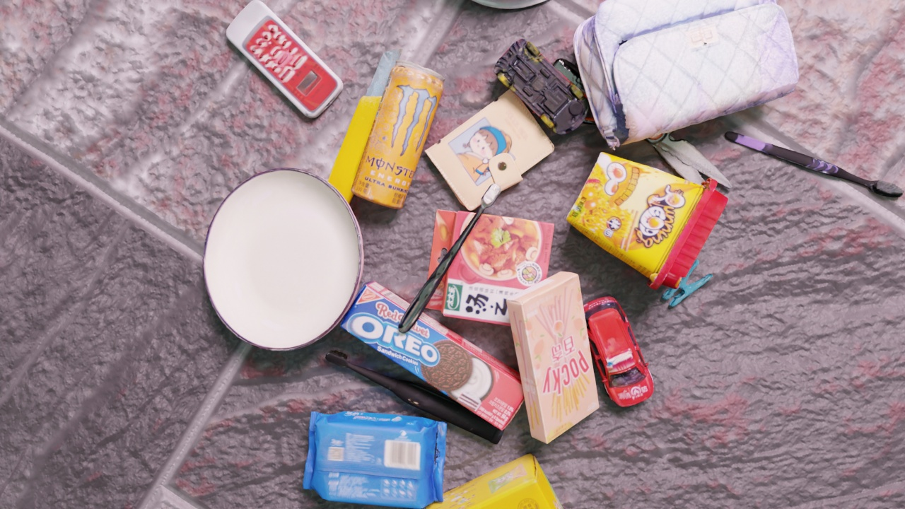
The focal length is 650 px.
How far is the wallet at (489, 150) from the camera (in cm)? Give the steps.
Endpoints: (447, 184), (536, 119)
Actual size ≈ 11.7 cm
Size in the image = √((536 - 447)² + (184 - 119)²) = 110 px
Distance from the camera = focal length × actual size / size in the image = 650 × 11.7 / 110 = 69.1 cm
